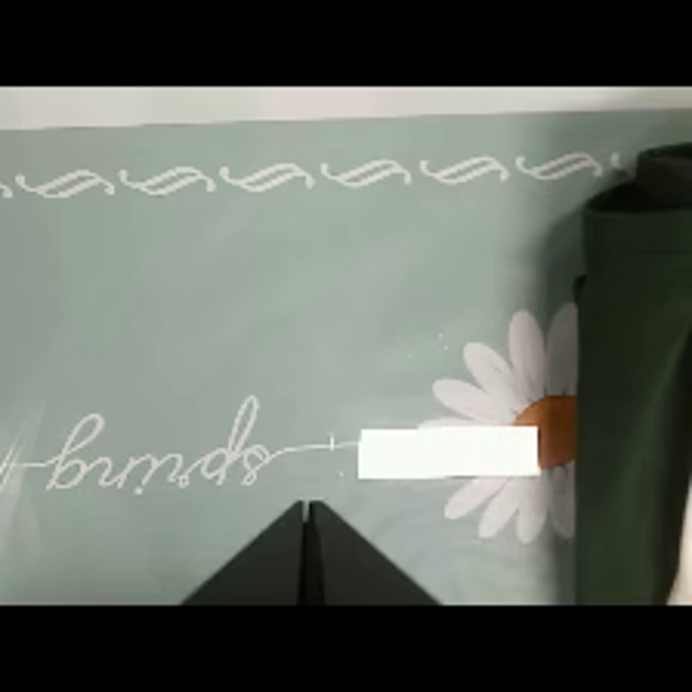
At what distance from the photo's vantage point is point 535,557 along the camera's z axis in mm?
372

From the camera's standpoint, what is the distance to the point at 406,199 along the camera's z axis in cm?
28.3

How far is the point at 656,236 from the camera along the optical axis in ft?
0.85

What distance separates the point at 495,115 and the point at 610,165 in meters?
0.05

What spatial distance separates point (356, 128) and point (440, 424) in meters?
0.14

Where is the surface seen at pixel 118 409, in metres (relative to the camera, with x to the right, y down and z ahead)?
(-0.080, 0.011, 0.313)

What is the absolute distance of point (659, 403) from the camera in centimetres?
28.2

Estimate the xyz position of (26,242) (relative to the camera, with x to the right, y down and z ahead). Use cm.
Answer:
(-10.6, -5.5, 27.5)

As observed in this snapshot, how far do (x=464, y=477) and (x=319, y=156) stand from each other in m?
0.17

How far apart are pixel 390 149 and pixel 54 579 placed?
0.26 metres

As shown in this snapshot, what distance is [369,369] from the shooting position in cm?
31.6

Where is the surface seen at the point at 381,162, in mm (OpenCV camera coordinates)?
(31, -86, 275)

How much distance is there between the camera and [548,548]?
14.61 inches

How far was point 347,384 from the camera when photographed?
31.9cm

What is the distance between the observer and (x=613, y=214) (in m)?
0.27

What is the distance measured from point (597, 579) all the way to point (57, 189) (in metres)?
0.29

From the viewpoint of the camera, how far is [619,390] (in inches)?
11.07

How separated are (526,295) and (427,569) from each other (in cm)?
15.3
